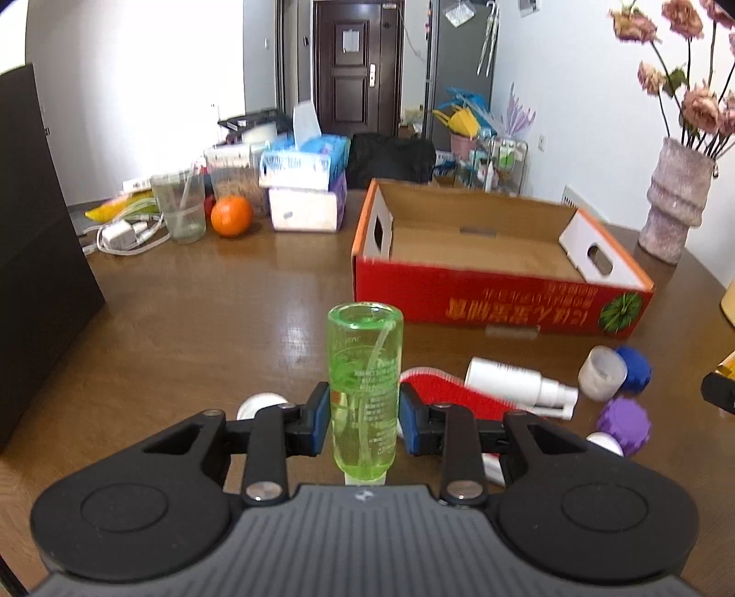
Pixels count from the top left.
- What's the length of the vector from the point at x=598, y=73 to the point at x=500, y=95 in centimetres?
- 143.6 centimetres
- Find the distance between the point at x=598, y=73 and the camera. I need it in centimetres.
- 93.2 centimetres
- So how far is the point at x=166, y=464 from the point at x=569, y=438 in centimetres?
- 10.0 centimetres
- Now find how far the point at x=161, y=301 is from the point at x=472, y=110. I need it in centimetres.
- 259.0 centimetres
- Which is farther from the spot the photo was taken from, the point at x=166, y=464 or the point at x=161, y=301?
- the point at x=161, y=301
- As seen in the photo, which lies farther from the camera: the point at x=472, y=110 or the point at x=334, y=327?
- the point at x=472, y=110
